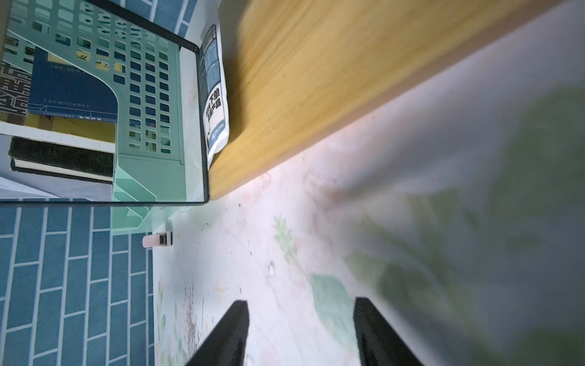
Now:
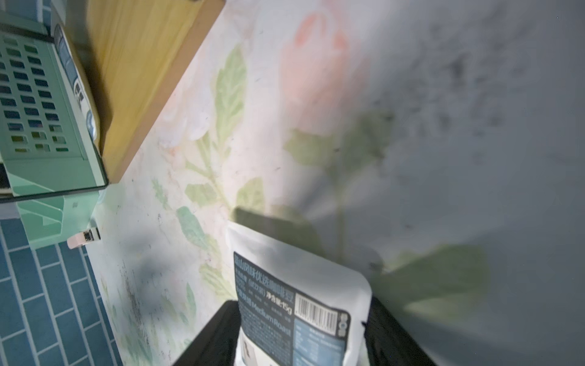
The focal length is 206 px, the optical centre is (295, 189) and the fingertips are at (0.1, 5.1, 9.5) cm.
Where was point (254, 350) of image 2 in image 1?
out of view
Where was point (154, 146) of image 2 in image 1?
[297, 177]
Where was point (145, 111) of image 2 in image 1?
[313, 132]
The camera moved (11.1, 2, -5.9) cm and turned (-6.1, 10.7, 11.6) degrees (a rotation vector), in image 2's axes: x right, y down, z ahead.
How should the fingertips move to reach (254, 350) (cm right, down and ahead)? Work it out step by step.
Same point in image 1: out of view, so can't triangulate
Estimated depth ≈ 12.5 cm
Right of the camera ≈ -2.5 cm
Down from the camera ≈ 9.1 cm
From the fingertips = (right, down, depth) − fingertips = (-2.5, 9.1, 12.5) − (0.1, 5.1, 9.5) = (-2.6, 4.0, 3.0) cm
If I closed now, would that point be between the fingertips? no
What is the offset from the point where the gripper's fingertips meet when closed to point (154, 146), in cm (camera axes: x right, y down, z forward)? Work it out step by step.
Same point in image 1: (297, 177)
Lens distortion: small
With the camera's turn undone = (297, 177) rotated by (6.1, -10.7, -11.6) degrees = (253, 158)
Parallax in x = 253 − 154 = 99 px
Pixels from centre = 253 − 295 = -42 px
Depth = (focal length × move right − pixels from centre × move ahead) / parallax = (206 × 11.1 − (-42) × (-5.9)) / 99 = (2286.6 − 247.8) / 99 = 2038.8 / 99 = 20.6 cm
Right of the camera ≈ -14.2 cm
Down from the camera ≈ -4.1 cm
From the fingertips = (right, down, depth) − fingertips = (-14.2, -4.1, 20.6) − (0.1, 5.1, 9.5) = (-14.3, -9.2, 11.1) cm
If I closed now, would that point be between the fingertips? no
